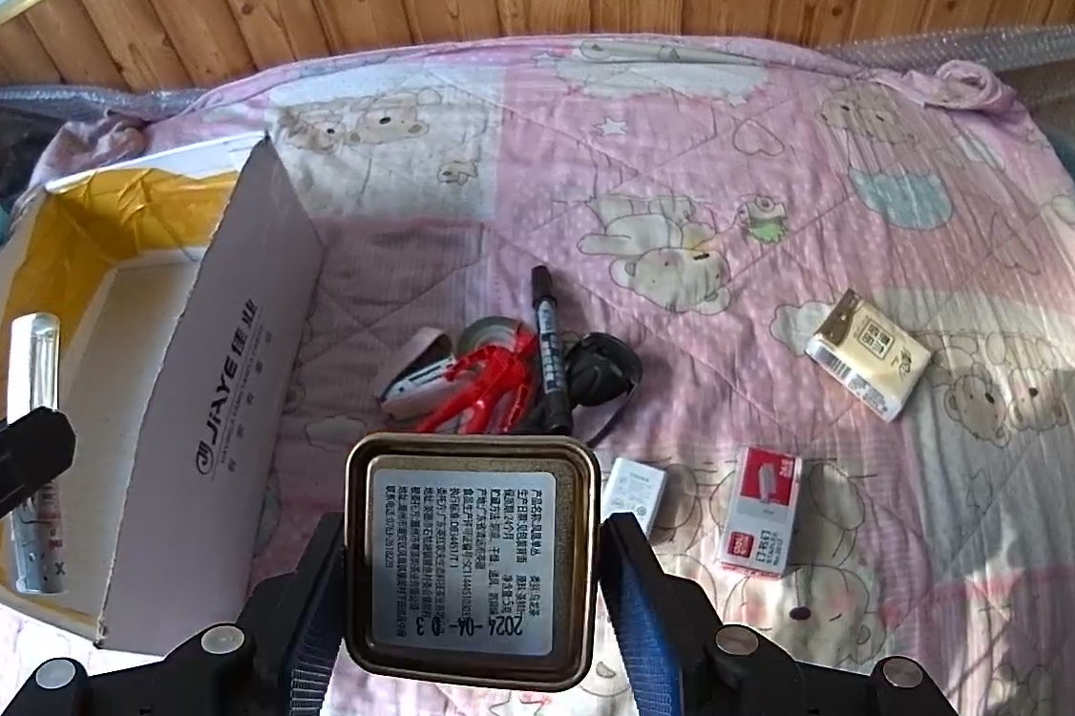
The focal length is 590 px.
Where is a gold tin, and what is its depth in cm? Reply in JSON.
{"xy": [471, 561], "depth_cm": 10.2}
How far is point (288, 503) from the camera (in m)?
0.345
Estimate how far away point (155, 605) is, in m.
0.229
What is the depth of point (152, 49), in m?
0.535
